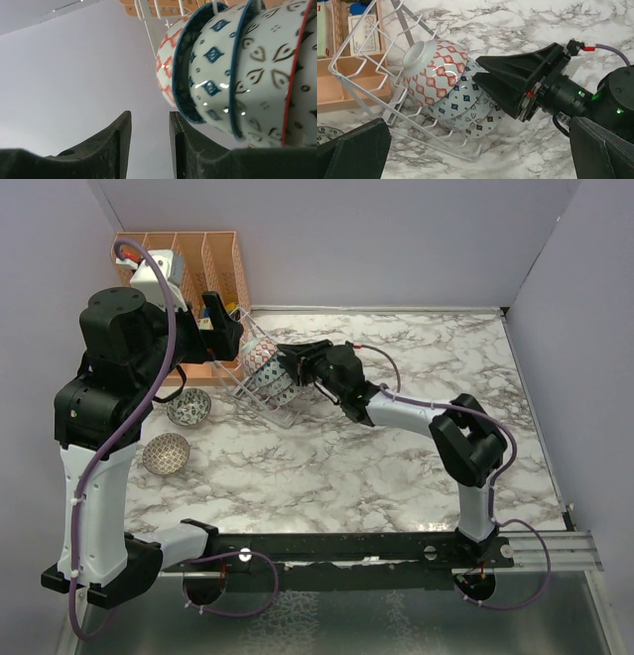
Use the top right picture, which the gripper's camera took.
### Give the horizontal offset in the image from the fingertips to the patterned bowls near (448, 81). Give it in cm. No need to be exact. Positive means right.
-6

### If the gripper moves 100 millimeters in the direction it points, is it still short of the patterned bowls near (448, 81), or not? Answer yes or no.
Yes.

